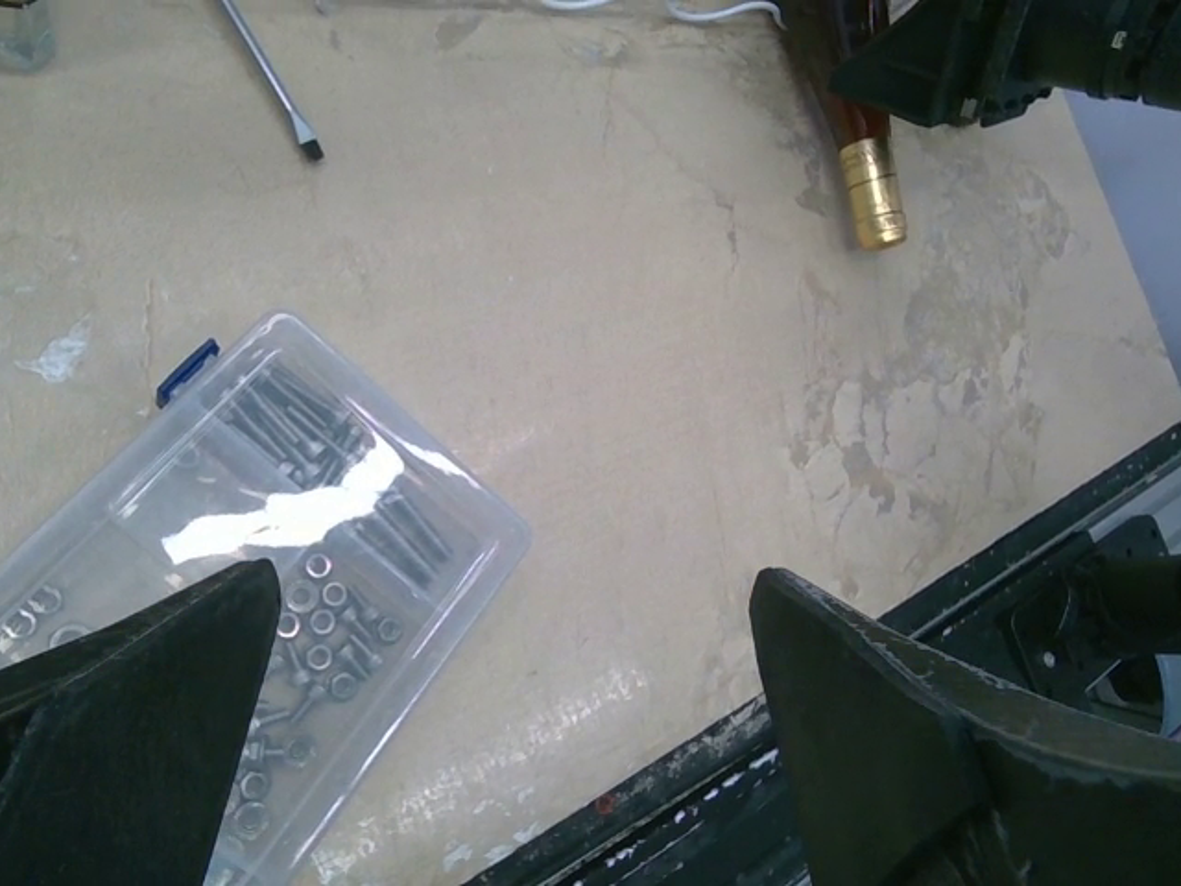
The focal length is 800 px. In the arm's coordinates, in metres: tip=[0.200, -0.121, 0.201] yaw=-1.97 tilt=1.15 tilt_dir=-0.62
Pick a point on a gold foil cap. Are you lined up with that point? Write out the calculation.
Gold foil cap: at (866, 155)
Spot straight below the gripper: (324, 617)
Gap right in the image ≈ 0.296 m
Gap up in the image ≈ 0.279 m
Image right, in the arm's axes = (cos(yaw), sin(yaw)) = (cos(-1.97), sin(-1.97)) = (-0.389, -0.921)
Image up, in the arm's axes = (-sin(yaw), cos(yaw)) = (0.921, -0.389)
Move = gap right × image right + gap up × image up = 0.296 × (-0.389, -0.921) + 0.279 × (0.921, -0.389) = (0.142, -0.381) m
Target = tip + move = (0.200, -0.121) + (0.142, -0.381) = (0.342, -0.502) m
Distance to move = √(0.142² + (-0.381)²) = 0.407 m
Lined up (within 0.02 m)? 0.407 ≥ 0.02, so no
